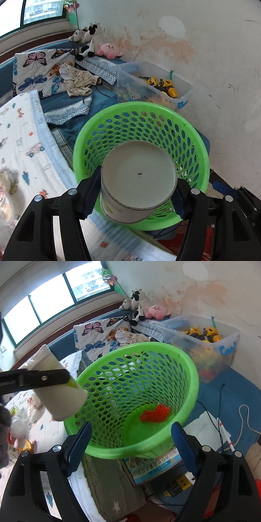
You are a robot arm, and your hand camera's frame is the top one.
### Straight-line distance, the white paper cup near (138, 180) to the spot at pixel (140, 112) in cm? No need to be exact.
24 cm.

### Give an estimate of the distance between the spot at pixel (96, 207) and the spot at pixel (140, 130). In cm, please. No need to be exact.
25 cm.

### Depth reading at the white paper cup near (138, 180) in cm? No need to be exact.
8 cm.

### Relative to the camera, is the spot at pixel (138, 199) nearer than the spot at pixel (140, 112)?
Yep.

